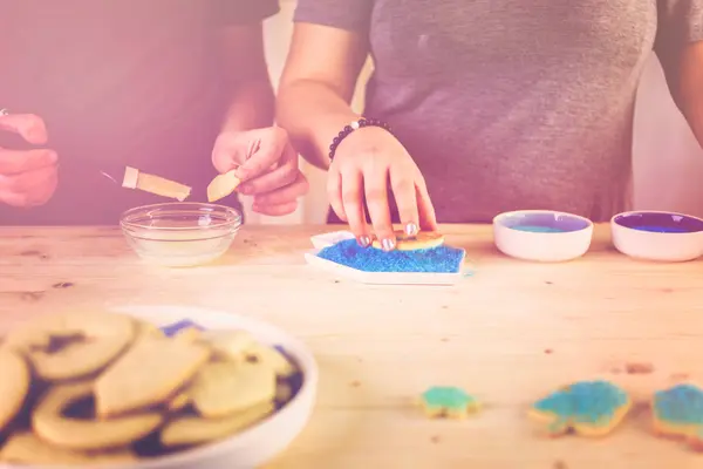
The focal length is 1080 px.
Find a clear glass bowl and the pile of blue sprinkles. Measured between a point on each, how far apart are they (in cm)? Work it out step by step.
Clear glass bowl: pixel (181, 232), depth ≈ 105.7 cm
Pile of blue sprinkles: pixel (394, 258), depth ≈ 99.1 cm
Gap in the image plane ≈ 20.8 cm
Depth gap = 105.7 − 99.1 = 6.6 cm
Straight-line distance = √(gap in the image plane² + depth gap²) = √(20.8² + 6.6²) = 21.8 cm
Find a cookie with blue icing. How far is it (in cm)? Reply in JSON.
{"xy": [582, 408], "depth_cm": 73.4}
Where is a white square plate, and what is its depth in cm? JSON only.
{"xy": [372, 276], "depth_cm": 96.3}
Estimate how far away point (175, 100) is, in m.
1.310
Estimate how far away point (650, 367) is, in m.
0.807
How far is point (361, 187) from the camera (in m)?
1.031
